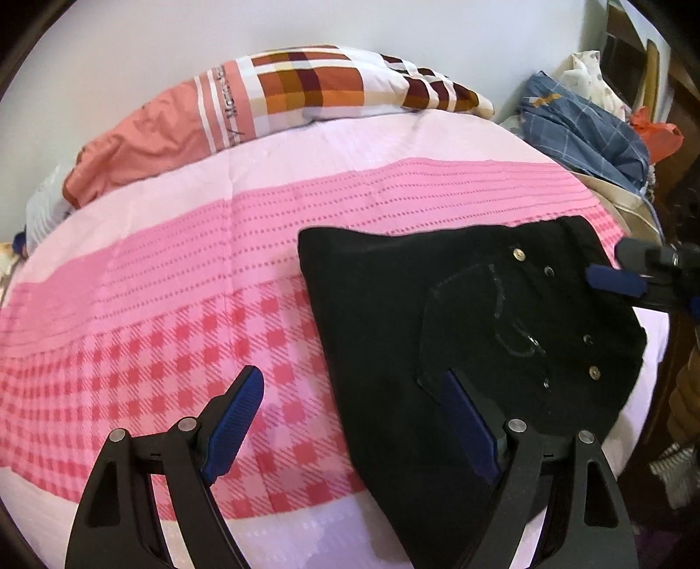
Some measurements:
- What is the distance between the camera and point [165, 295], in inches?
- 7.7in.
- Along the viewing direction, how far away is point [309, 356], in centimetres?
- 17.5cm.
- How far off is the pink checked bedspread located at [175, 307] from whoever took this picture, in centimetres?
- 19.0cm.
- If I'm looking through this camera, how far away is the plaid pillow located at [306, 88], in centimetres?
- 31.9cm.
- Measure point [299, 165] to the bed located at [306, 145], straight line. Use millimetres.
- 61mm.
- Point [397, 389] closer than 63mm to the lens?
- Nope.
